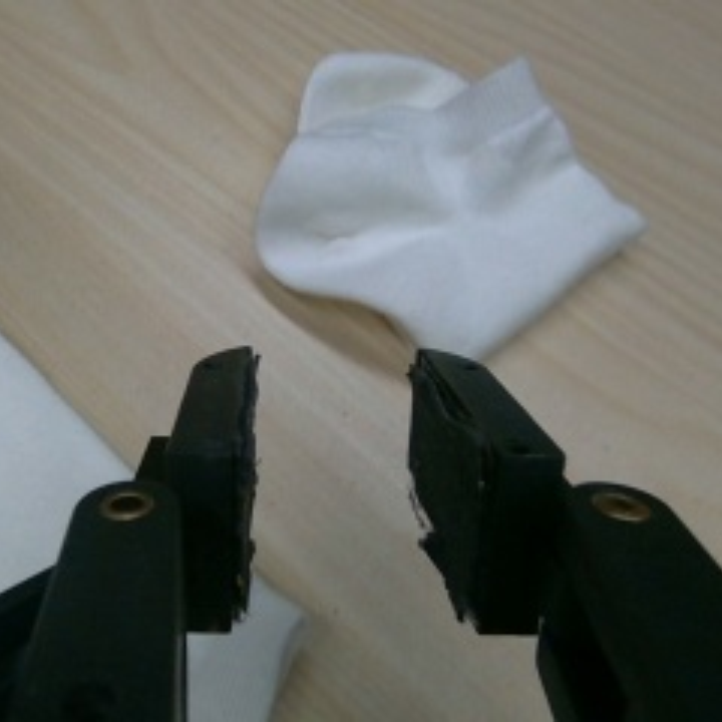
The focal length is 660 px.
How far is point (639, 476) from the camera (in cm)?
16.4
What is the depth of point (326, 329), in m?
0.18
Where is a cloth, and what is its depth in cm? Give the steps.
Position in the image: (437, 218)
Opposite edges: (319, 64), (520, 327)
Size in the image = √((520 - 319)² + (327 - 64)²) = 331 px
True size ≈ 9.6 cm
Distance = focal length × true size / size in the image = 660 × 9.6 / 331 = 19.1 cm
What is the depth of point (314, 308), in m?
0.18
